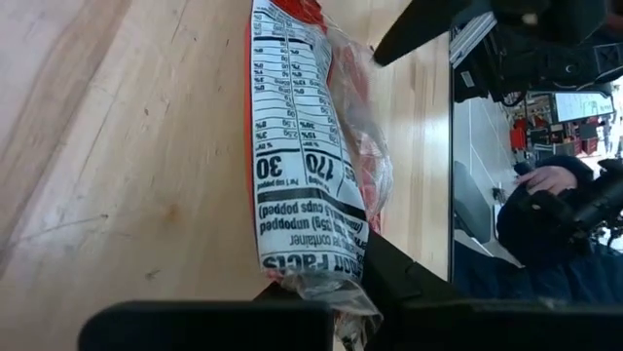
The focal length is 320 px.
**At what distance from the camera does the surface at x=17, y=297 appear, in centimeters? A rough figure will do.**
~7 centimeters.

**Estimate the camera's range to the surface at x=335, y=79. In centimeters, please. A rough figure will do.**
~12 centimeters.

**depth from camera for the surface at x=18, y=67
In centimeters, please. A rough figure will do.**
~8 centimeters.

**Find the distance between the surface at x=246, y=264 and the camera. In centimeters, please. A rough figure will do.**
~13 centimeters.

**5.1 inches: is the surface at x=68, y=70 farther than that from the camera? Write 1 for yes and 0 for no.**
0

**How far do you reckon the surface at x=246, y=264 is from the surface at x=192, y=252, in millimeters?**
~25 millimeters.

